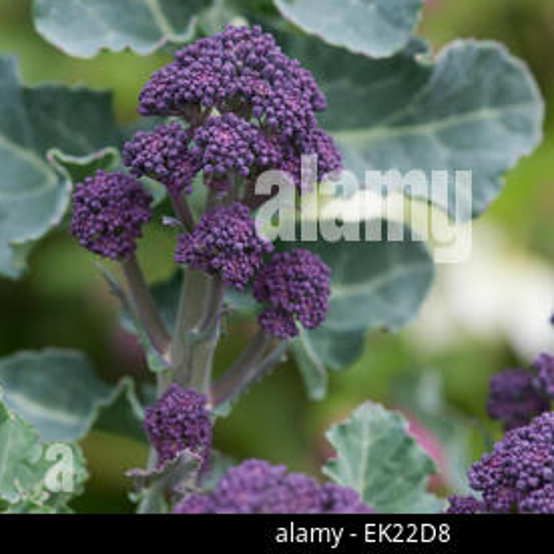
Question: Which of the purple sprouting broccoli at (x=271, y=494) or the thick green stem at (x=187, y=324) is the shorter distance from the camera?
Answer: purple sprouting broccoli

Question: How far would I have to move to get from the thick green stem at (x=187, y=324) to the purple sprouting broccoli at (x=271, y=494) in a straight line? Give it in millimeters.
Answer: 87

